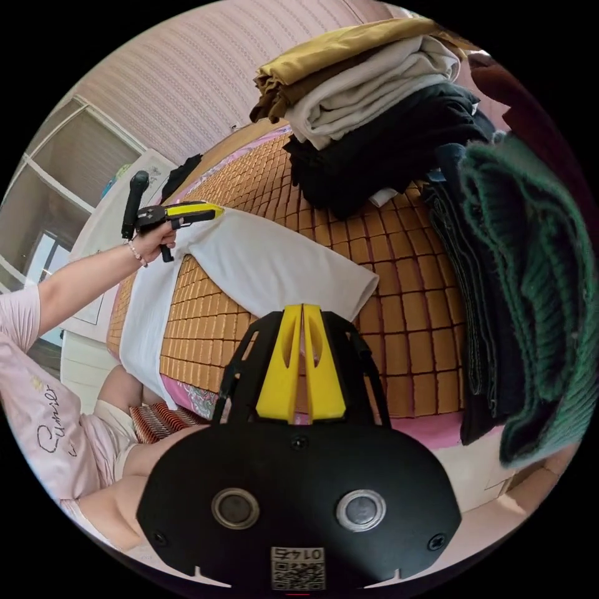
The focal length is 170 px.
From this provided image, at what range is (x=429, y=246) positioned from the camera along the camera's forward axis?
0.139 m

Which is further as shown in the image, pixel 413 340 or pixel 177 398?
pixel 177 398

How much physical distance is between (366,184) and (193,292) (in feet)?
0.996

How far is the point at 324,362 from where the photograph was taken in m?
0.076

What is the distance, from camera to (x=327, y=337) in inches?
3.48

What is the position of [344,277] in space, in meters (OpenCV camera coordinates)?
(0.042, -0.027, 0.167)

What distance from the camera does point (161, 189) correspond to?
93.7 centimetres

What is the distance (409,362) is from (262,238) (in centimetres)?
23.1

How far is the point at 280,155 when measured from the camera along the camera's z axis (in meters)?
0.350

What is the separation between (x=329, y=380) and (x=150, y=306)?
0.502 meters

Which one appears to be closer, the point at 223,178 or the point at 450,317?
the point at 450,317

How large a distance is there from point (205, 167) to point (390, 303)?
113.1 cm

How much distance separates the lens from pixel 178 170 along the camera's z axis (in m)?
0.923

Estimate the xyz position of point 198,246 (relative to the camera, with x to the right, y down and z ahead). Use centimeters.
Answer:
(-21.5, -12.4, 31.7)

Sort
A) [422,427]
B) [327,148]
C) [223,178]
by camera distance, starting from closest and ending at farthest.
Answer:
1. [422,427]
2. [327,148]
3. [223,178]

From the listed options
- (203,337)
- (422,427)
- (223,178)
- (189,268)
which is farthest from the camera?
(223,178)

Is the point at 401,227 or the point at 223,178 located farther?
the point at 223,178

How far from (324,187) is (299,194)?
0.102m

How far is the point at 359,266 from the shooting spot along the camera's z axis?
0.164m

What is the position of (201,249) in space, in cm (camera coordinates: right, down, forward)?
(-19.8, -11.3, 30.7)

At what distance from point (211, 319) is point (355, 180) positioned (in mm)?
248

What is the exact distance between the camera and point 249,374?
70 millimetres

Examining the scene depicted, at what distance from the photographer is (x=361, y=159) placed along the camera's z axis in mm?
125
